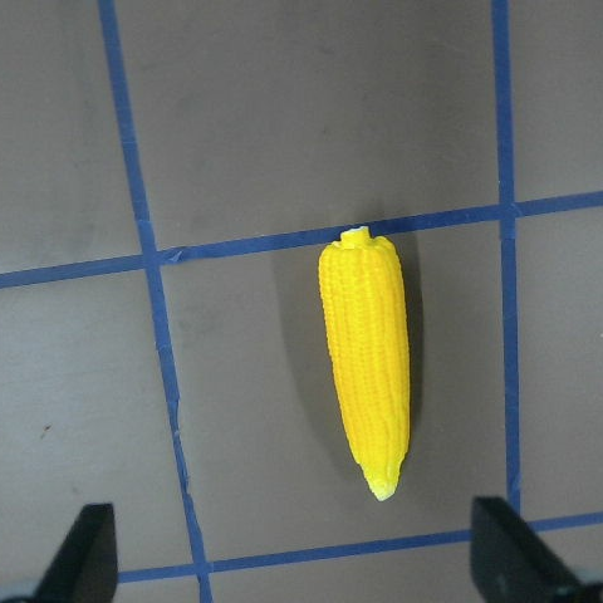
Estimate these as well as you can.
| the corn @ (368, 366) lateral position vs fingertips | 2.4 inches to the right |
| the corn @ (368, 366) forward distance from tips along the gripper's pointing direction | 7.9 inches |
